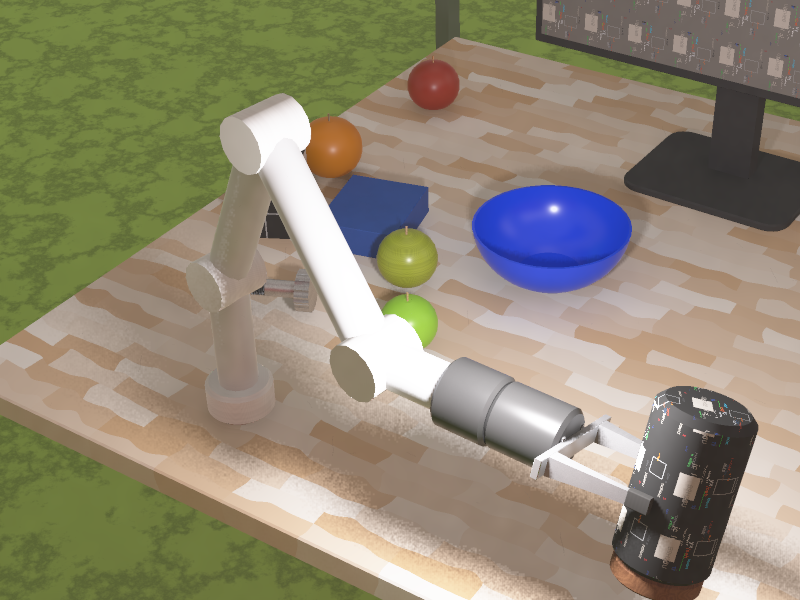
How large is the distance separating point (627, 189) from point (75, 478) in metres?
1.152

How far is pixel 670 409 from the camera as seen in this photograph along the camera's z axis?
97.8 cm

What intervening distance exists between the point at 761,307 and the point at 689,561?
0.604 metres

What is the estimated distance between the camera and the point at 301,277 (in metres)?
1.530

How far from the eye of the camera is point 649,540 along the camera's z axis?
0.997 m

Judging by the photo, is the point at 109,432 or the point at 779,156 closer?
the point at 109,432

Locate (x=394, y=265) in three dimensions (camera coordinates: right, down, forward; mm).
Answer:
(-6, -39, 1552)

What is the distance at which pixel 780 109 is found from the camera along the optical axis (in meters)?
3.453

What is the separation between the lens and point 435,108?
6.340 feet

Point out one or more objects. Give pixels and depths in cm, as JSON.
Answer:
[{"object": "jar", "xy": [684, 492], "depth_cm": 97.7}]

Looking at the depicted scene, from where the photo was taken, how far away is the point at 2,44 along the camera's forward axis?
3903mm

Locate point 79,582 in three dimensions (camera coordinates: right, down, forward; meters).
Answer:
(-0.507, 0.447, 2.193)

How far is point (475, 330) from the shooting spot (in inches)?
59.77

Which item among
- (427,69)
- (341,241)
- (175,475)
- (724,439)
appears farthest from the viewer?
(427,69)

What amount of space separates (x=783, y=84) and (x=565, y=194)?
0.291 metres

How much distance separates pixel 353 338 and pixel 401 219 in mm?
539

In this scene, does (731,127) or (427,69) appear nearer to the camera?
(731,127)

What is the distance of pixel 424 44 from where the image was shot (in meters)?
3.827
